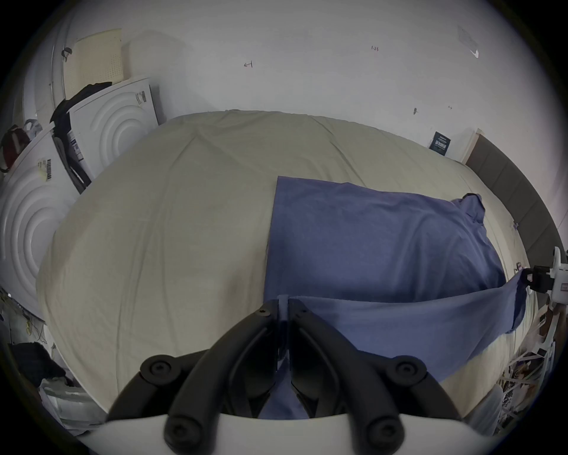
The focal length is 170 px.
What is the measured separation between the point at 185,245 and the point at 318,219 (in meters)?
0.20

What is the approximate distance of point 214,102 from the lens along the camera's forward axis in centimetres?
75.5

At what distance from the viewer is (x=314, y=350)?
61mm

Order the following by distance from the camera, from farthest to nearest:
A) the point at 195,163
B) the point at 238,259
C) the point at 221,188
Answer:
the point at 195,163 → the point at 221,188 → the point at 238,259

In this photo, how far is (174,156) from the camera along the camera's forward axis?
37.2 centimetres

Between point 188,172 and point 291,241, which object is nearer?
point 291,241

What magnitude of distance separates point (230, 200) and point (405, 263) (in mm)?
299

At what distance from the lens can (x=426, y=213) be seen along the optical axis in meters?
0.27

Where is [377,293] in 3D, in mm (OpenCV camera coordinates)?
(119, 83, 183)

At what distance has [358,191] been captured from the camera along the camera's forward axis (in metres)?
0.30

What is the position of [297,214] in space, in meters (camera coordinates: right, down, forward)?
(0.021, -0.021, 0.258)

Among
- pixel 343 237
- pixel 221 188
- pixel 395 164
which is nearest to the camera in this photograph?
pixel 343 237

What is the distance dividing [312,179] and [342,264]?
7.01 inches

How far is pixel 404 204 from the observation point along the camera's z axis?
28.2cm

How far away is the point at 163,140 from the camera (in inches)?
17.97

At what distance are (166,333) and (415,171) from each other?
0.71m

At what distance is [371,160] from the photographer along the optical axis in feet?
1.36

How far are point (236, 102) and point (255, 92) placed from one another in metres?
0.12

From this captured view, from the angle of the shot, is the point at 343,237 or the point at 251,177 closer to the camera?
the point at 343,237

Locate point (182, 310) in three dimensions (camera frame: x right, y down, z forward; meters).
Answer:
(-0.121, 0.097, 0.160)

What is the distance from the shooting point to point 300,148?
0.41 metres

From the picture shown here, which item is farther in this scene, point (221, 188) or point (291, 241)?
point (221, 188)
